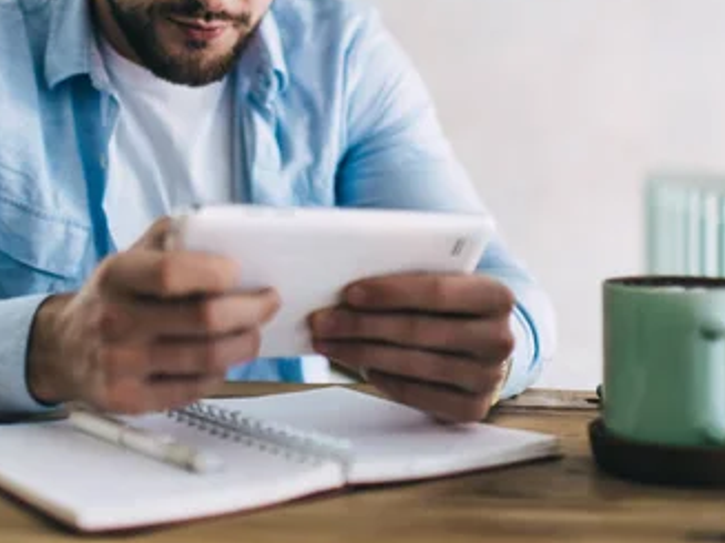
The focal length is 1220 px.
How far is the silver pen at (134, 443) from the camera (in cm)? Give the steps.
Edges: (69, 413), (216, 468)
Actual span across the line of sight ≈ 10.1 cm
Span in pixels = √((216 - 69)² + (468 - 413)²) = 157 px
Distance from the camera = focal length × actual span / span in pixels = 1220 × 10.1 / 157 = 78.5 cm
